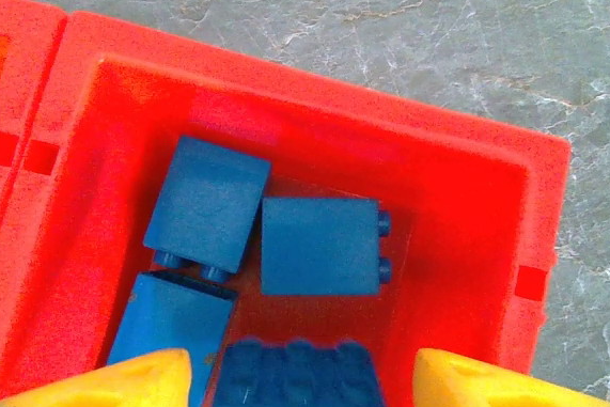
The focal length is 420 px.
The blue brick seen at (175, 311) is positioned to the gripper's left.
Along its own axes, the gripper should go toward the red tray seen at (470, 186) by 1.7 in to the right and 1.2 in up.
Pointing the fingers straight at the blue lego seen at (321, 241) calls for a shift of 0.2 in to the right and 0.2 in up.
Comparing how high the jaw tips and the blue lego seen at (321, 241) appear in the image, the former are lower.
